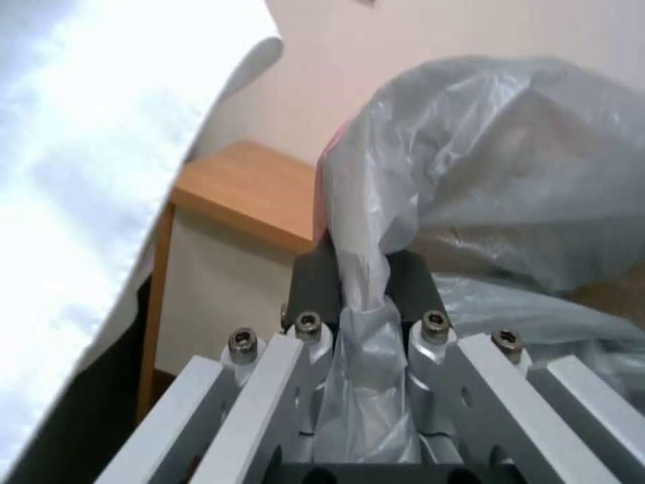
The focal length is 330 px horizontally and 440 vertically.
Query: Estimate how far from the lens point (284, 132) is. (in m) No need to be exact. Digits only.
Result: 0.61
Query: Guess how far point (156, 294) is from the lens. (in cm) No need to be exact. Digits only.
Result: 32
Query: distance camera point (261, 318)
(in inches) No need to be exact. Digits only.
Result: 13
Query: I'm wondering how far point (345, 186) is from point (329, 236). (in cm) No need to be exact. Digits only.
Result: 2
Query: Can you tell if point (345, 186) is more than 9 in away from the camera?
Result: No.
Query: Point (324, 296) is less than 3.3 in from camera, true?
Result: No.
